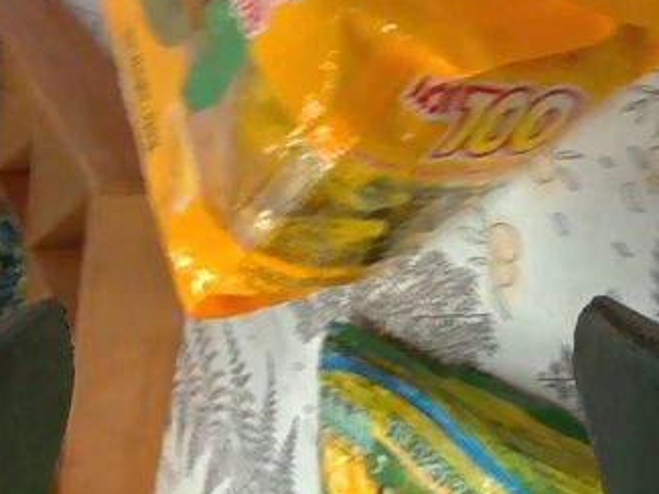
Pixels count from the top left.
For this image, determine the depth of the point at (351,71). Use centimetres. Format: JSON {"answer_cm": 16.3}
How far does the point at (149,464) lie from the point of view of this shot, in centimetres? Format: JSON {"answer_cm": 44.6}
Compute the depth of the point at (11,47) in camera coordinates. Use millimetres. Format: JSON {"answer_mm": 442}
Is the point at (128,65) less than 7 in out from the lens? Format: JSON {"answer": false}
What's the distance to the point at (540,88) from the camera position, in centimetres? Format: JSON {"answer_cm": 16.9}
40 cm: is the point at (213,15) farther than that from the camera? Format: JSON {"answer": false}
